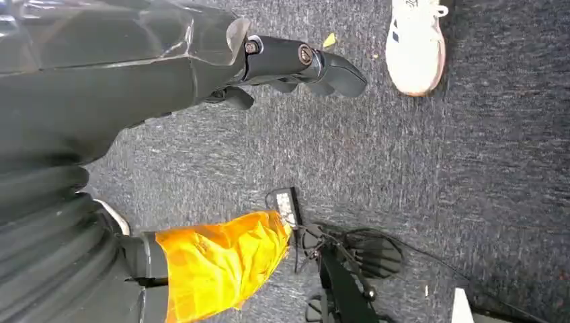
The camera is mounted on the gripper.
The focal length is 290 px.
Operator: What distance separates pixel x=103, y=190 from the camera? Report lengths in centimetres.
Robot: The depth is 115.2 centimetres.
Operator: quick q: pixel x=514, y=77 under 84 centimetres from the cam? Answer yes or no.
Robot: yes
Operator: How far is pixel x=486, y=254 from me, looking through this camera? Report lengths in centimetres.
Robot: Depth: 57.0 centimetres.
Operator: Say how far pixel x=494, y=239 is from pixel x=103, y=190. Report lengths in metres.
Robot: approx 1.299 metres
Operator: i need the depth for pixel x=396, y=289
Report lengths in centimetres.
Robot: Its depth is about 65.7 centimetres.
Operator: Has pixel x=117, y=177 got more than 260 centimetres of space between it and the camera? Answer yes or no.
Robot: no
